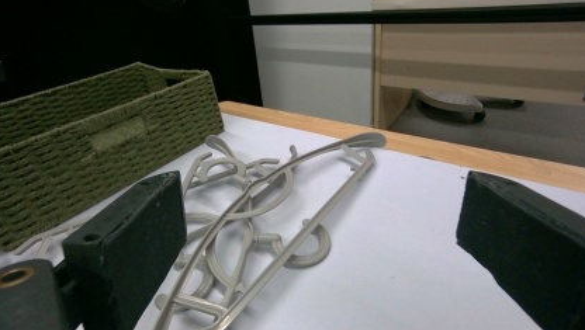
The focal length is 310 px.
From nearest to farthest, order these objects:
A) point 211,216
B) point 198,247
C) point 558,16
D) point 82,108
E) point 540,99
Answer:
1. point 198,247
2. point 211,216
3. point 82,108
4. point 558,16
5. point 540,99

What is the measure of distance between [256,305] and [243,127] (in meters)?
0.396

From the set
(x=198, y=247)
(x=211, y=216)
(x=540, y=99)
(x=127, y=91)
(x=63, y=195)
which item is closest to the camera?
(x=198, y=247)

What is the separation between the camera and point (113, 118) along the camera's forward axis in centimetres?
44.2

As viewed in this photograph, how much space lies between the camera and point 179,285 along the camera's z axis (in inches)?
11.88

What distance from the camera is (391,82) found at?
149.9cm

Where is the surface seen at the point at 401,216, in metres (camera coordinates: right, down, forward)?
(0.127, 0.061, 0.356)

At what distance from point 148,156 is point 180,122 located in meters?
0.079

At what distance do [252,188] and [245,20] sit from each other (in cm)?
121.7

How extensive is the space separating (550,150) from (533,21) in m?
0.887

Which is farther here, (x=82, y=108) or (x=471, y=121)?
(x=471, y=121)

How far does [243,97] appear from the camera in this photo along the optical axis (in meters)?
1.701

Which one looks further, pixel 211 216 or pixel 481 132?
pixel 481 132

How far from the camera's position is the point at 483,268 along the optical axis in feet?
0.934

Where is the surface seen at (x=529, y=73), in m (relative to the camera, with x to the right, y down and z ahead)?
(0.905, -0.350, 1.154)

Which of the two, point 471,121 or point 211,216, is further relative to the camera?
point 471,121

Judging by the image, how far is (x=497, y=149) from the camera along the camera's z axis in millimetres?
1470

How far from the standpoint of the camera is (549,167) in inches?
16.44

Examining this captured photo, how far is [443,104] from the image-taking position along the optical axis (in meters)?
1.750

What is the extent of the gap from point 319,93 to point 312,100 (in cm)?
6.4

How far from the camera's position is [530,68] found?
1.144 m

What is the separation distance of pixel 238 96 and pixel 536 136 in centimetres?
154.3

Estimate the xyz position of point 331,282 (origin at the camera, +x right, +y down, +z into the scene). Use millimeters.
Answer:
(37, 114, 294)
